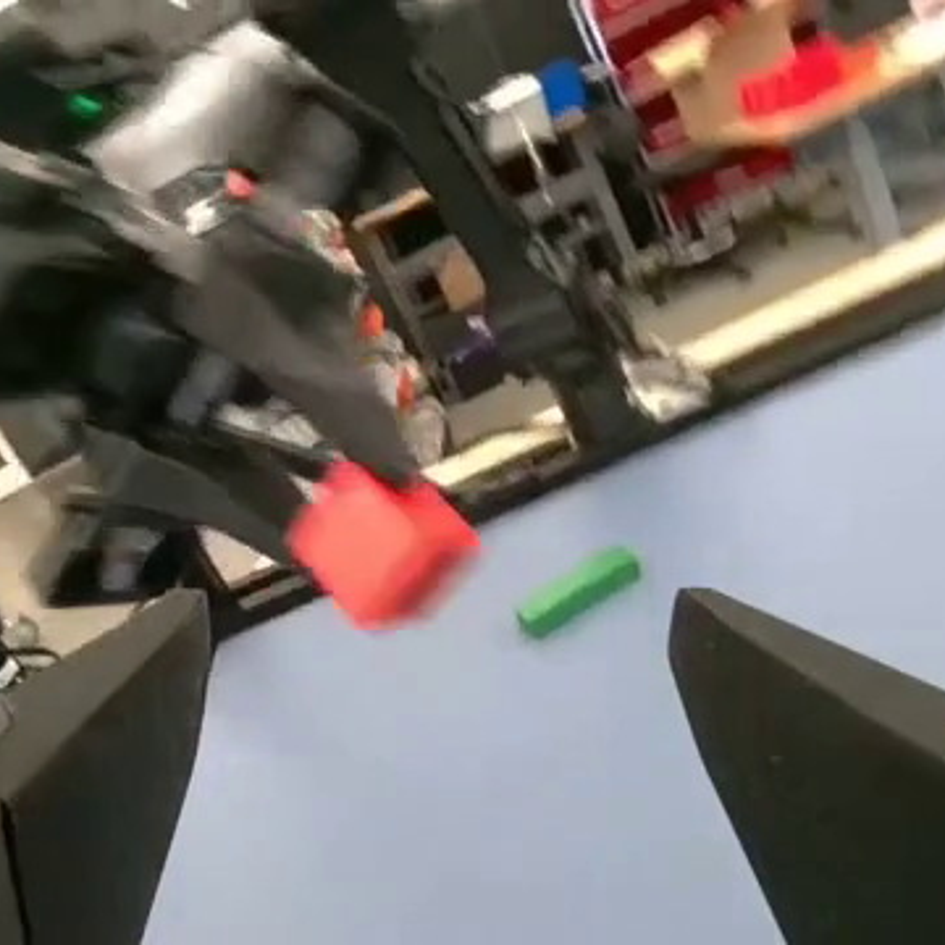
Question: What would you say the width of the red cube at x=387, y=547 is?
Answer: I'd estimate 46 millimetres.

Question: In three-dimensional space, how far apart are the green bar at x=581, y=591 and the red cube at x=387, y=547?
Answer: The distance is about 295 millimetres.

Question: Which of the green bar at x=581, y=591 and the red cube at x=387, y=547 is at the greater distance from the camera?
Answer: It's the green bar.

